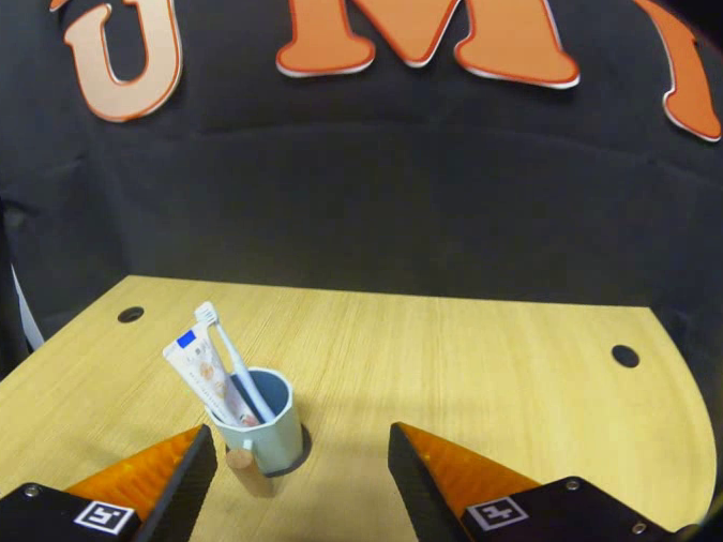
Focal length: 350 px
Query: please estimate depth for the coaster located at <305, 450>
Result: roughly 299 mm
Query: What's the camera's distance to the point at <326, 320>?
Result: roughly 517 mm
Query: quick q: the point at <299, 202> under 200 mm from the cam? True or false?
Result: false
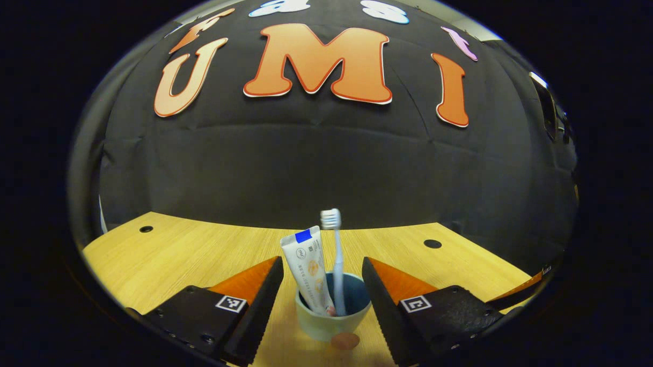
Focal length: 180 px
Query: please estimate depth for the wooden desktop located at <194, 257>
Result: roughly 251 mm
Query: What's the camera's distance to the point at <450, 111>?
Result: roughly 353 mm
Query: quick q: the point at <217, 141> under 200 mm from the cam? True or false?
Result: false
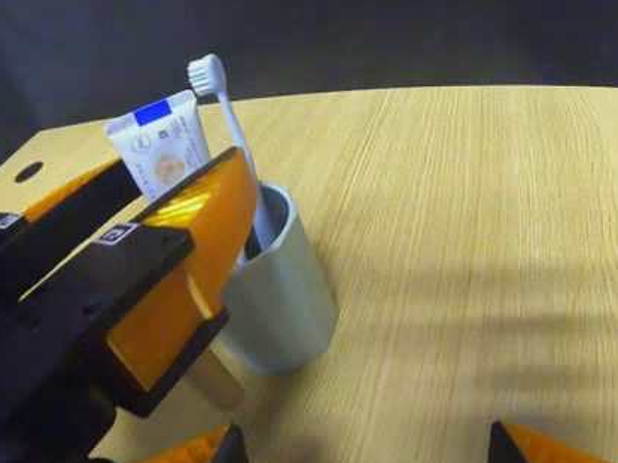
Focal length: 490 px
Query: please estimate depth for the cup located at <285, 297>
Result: roughly 245 mm
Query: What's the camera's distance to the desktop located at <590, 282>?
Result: roughly 257 mm
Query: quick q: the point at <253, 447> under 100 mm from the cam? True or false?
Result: false
